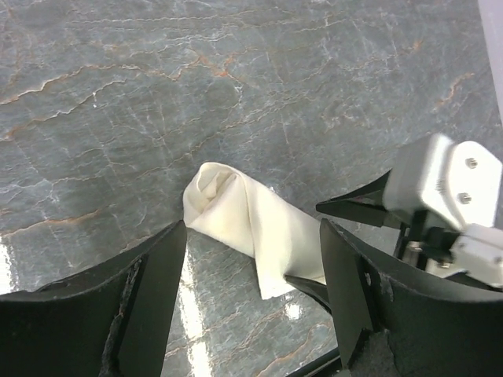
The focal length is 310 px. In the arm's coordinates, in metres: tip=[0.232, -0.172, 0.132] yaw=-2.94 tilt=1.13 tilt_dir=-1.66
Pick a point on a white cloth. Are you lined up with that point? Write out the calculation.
White cloth: at (229, 207)
Where the gripper would land if lowered vertically: (177, 234)
Offset right in the picture ≈ 0.032 m
Offset up in the picture ≈ 0.021 m
Picture right, in the arm's axes = (cos(yaw), sin(yaw)) = (cos(-2.94), sin(-2.94)) = (-0.980, -0.200)
Picture up, in the arm's axes = (-sin(yaw), cos(yaw)) = (0.200, -0.980)
Move = offset right × picture right + offset up × picture up = 0.032 × (-0.980, -0.200) + 0.021 × (0.200, -0.980) = (-0.027, -0.027) m
Target = tip + move = (0.232, -0.172) + (-0.027, -0.027) = (0.205, -0.199) m
Length of the move = √((-0.027)² + (-0.027)²) = 0.038 m
Lined up (within 0.02 m)? 0.038 ≥ 0.02, so no
